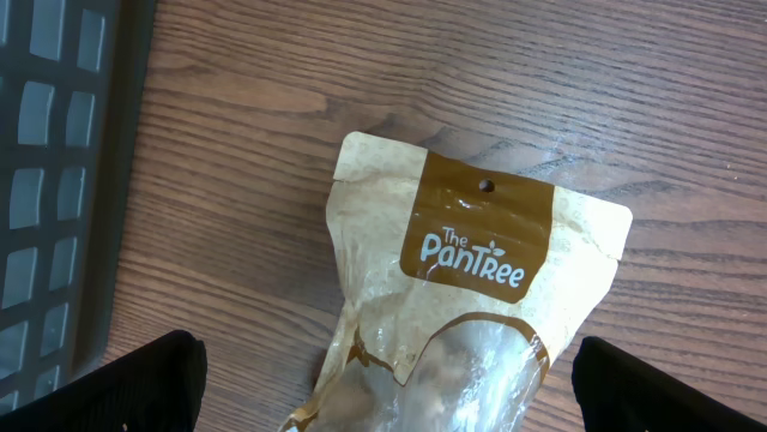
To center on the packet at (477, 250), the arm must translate right.
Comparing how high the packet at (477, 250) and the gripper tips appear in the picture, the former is higher.
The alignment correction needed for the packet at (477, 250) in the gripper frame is 4 cm right and 2 cm down.
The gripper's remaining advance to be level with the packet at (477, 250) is 9 cm.
